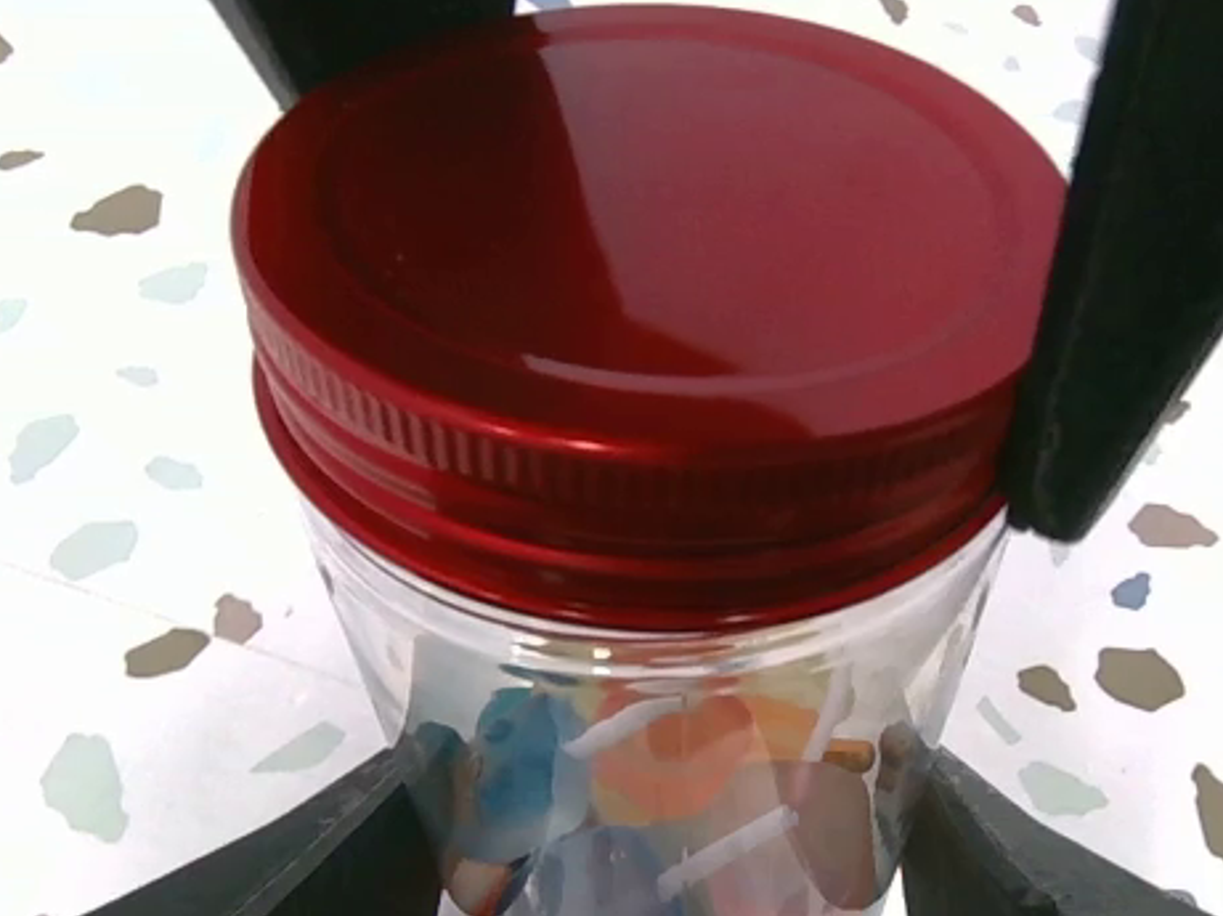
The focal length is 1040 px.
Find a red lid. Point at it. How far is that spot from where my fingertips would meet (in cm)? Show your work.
Where the fingertips would meet: at (673, 761), depth ≈ 14.8 cm
Red lid: at (645, 301), depth ≈ 6.6 cm
Ahead = object depth − fingertip depth = 6.6 − 14.8 = -8.2 cm
Right of the fingertips ≈ 0.3 cm
Down from the fingertips ≈ -4.3 cm
Distance = √(ahead² + right² + down²) = √((-8.2)² + 0.3² + (-4.3)²) = 9.3 cm
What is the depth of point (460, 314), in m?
0.06
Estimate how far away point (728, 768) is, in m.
0.08
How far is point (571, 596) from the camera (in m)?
0.07
